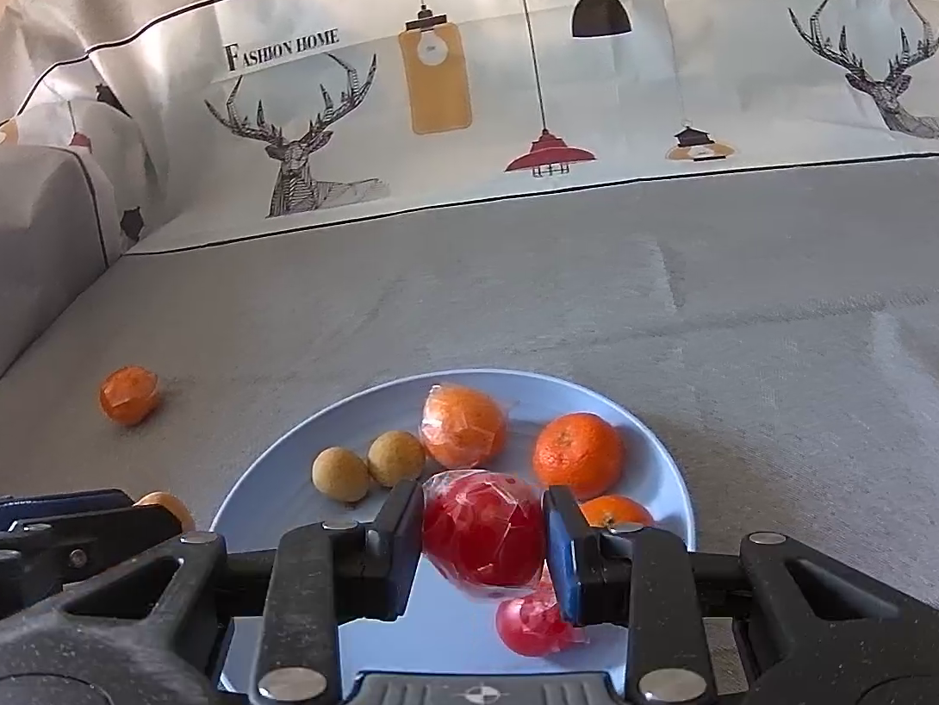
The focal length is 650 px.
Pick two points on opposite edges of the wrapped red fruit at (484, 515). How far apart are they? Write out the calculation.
True size ≈ 2.6 cm
Opposite edges: (484, 471), (484, 593)
Size in the image = 593 − 471 = 122 px
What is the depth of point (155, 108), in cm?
60.9
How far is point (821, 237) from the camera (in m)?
0.399
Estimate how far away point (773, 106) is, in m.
0.552
